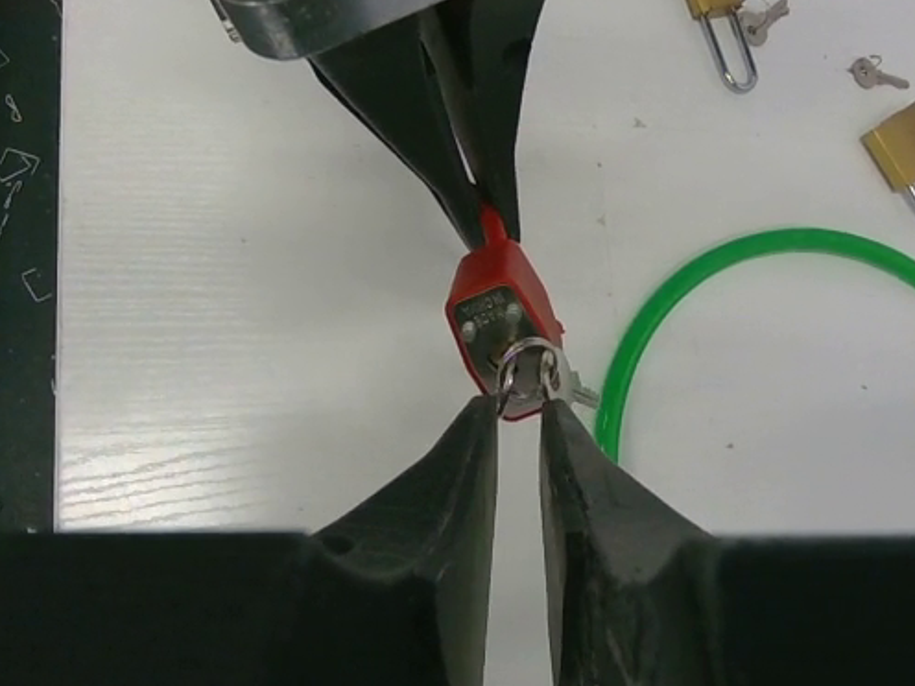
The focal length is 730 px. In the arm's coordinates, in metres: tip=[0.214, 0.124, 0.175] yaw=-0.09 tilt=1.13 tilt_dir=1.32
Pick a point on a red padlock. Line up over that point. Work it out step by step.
Red padlock: at (500, 305)
Where the gripper would land: (391, 455)
Error right in the image ~ -0.004 m
Error up in the image ~ 0.024 m
Image right, in the arm's axes = (cos(yaw), sin(yaw)) = (cos(-0.09), sin(-0.09)) = (0.996, -0.090)
Image up, in the arm's axes = (-sin(yaw), cos(yaw)) = (0.090, 0.996)
Move = error right * image right + error up * image up = -0.004 * (0.996, -0.090) + 0.024 * (0.090, 0.996) = (-0.002, 0.024) m
Goal = tip + move = (0.214, 0.124) + (-0.002, 0.024) = (0.212, 0.148) m
Length of the move = sqrt((-0.002)**2 + 0.024**2) = 0.024 m
Already lined up (within 0.02 m)? 0.024 >= 0.02, so no
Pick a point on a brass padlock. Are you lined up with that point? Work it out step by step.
Brass padlock: at (906, 144)
Where the gripper would land: (391, 455)
Error right in the image ~ 0.289 m
Error up in the image ~ 0.183 m
Image right, in the arm's axes = (cos(yaw), sin(yaw)) = (cos(-0.09), sin(-0.09)) = (0.996, -0.090)
Image up, in the arm's axes = (-sin(yaw), cos(yaw)) = (0.090, 0.996)
Move = error right * image right + error up * image up = 0.289 * (0.996, -0.090) + 0.183 * (0.090, 0.996) = (0.304, 0.156) m
Goal = tip + move = (0.214, 0.124) + (0.304, 0.156) = (0.518, 0.280) m
Length of the move = sqrt(0.304**2 + 0.156**2) = 0.342 m
Lined up (within 0.02 m)? 0.342 >= 0.02, so no
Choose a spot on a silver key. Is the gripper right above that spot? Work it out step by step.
Silver key: at (866, 69)
Where the gripper would land: (391, 455)
Error right in the image ~ 0.276 m
Error up in the image ~ 0.236 m
Image right, in the arm's axes = (cos(yaw), sin(yaw)) = (cos(-0.09), sin(-0.09)) = (0.996, -0.090)
Image up, in the arm's axes = (-sin(yaw), cos(yaw)) = (0.090, 0.996)
Move = error right * image right + error up * image up = 0.276 * (0.996, -0.090) + 0.236 * (0.090, 0.996) = (0.296, 0.210) m
Goal = tip + move = (0.214, 0.124) + (0.296, 0.210) = (0.510, 0.334) m
Length of the move = sqrt(0.296**2 + 0.210**2) = 0.363 m
Lined up (within 0.02 m)? 0.363 >= 0.02, so no
